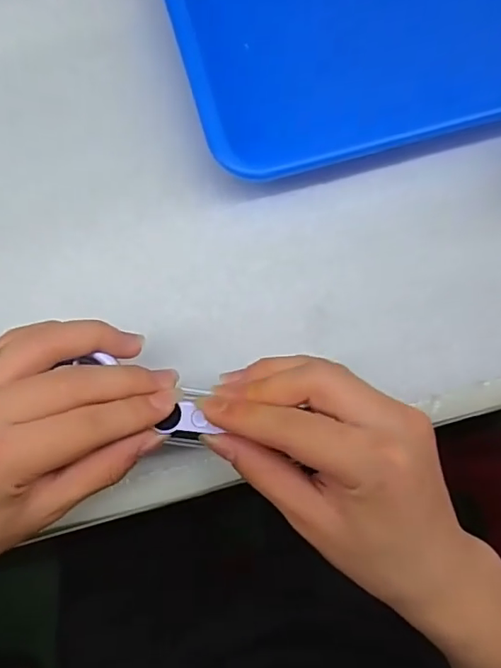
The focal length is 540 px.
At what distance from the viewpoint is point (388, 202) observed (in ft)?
1.21

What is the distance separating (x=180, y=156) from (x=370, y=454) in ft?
0.72

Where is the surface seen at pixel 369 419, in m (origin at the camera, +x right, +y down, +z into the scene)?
(0.051, 0.040, 0.241)

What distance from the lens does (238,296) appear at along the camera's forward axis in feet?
1.10

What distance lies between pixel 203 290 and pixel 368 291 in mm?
104

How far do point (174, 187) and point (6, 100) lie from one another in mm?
123

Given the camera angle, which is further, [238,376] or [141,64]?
[141,64]

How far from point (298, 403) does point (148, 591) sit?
0.29 m

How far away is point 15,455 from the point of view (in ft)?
0.68

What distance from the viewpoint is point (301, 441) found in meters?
0.24

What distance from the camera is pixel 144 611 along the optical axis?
0.43 meters

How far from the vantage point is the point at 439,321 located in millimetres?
356

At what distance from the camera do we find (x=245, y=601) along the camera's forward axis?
0.44 metres

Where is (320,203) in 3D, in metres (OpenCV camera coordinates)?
(0.042, -0.080, 0.359)

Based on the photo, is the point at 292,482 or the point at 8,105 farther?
the point at 8,105

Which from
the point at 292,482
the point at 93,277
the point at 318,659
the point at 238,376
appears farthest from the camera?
the point at 318,659

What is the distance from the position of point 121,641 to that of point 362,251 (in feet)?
1.18

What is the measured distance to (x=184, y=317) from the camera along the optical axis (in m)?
0.33

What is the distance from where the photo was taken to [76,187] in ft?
1.12

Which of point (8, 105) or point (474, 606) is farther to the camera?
point (8, 105)

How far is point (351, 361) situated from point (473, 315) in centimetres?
8.8

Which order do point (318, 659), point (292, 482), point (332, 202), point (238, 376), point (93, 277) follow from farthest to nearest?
point (318, 659) → point (332, 202) → point (93, 277) → point (238, 376) → point (292, 482)

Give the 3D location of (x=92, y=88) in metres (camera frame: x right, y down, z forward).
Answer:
(-0.102, -0.153, 0.355)
